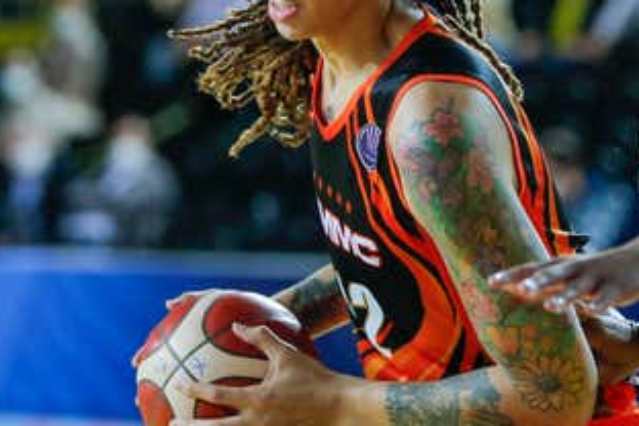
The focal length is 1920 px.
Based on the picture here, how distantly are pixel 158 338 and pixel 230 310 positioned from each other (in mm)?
132

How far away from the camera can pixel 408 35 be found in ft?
9.53

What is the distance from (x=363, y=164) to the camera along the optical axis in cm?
287

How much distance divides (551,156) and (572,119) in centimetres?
102

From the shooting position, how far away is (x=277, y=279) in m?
8.60

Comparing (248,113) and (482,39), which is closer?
(482,39)

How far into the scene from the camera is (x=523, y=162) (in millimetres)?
2823

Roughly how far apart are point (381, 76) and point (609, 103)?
7171 millimetres

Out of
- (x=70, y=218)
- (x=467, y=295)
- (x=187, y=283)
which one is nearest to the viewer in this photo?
(x=467, y=295)

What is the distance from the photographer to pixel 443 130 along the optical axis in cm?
272

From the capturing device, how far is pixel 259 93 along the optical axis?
10.7ft

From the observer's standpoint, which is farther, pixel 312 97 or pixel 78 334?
pixel 78 334

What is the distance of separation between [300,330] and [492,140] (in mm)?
490

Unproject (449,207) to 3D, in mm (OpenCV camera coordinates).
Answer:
(181, -7, 2677)

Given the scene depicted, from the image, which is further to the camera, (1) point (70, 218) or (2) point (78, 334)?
(1) point (70, 218)

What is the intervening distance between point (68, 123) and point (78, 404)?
10.8 feet

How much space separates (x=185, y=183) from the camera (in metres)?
11.9

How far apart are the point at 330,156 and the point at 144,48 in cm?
1031

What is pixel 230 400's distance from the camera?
2.87 meters

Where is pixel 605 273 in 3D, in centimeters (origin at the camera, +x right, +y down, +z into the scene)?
(32, 7, 217)

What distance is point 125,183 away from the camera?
11.3 meters

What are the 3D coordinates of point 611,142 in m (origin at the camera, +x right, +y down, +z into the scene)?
(1.48, -0.36, 9.73)

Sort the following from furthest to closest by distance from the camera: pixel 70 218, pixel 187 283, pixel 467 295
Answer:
1. pixel 70 218
2. pixel 187 283
3. pixel 467 295
